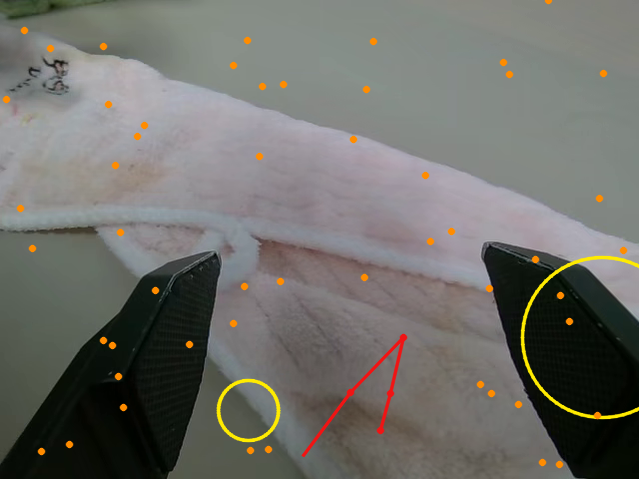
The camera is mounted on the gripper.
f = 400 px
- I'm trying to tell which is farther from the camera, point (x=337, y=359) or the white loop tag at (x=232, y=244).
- the white loop tag at (x=232, y=244)
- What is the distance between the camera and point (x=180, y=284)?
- about 7.6 cm
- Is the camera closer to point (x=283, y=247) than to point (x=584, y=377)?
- no
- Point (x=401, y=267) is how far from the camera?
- about 16.9 cm
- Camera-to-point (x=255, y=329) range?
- about 14.7 cm
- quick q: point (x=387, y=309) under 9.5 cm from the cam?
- no
